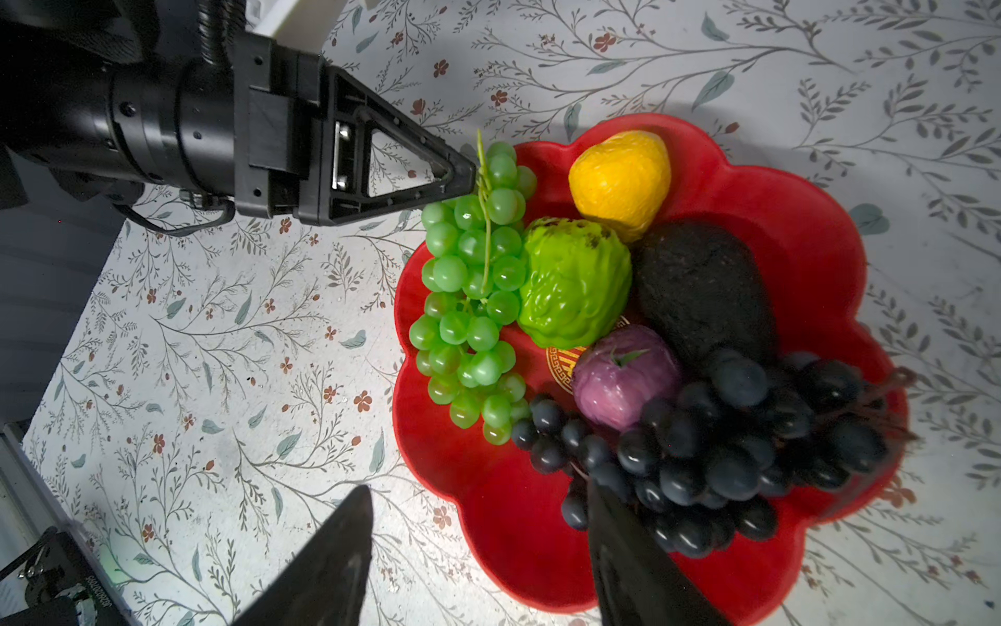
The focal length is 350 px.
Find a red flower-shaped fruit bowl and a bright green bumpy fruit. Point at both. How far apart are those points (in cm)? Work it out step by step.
Red flower-shaped fruit bowl: at (790, 223), depth ≈ 17.3 cm
Bright green bumpy fruit: at (575, 255), depth ≈ 18.5 cm
Gap across the image ≈ 10.5 cm
Depth gap = 18.5 - 17.3 = 1.2 cm
Distance = √(gap across the image² + depth gap²) = √(10.5² + 1.2²) = 10.6 cm
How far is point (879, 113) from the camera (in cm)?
20.7
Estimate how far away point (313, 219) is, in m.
0.166
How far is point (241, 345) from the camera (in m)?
0.349
